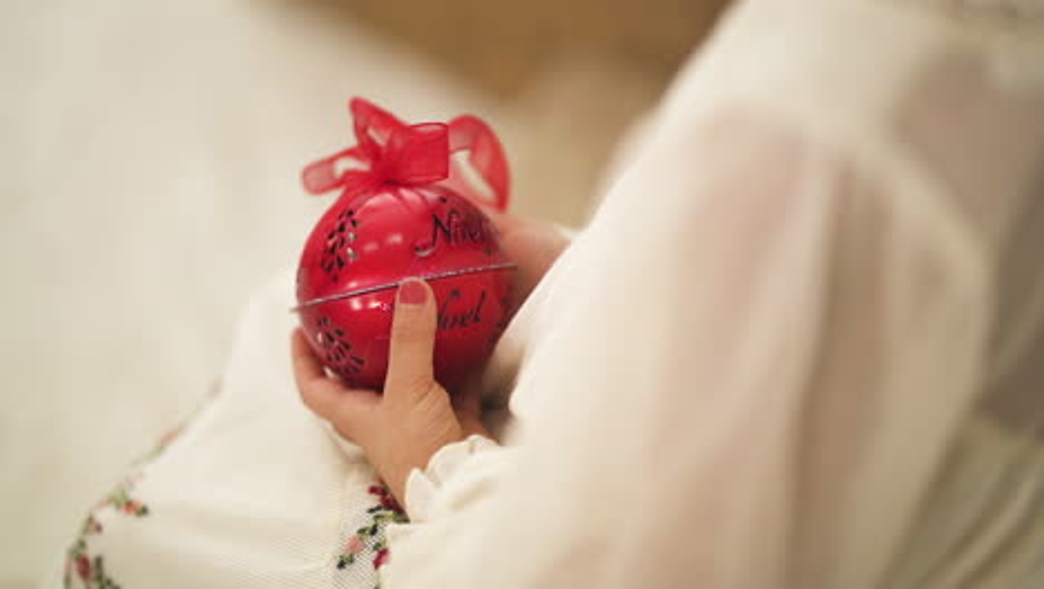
### Would the red bauble located at (404,246) make it through a 0.1 m-wide passage?
yes

### How long is the red ribbon bow located at (411,155)? Use metres. Just the number.
0.077

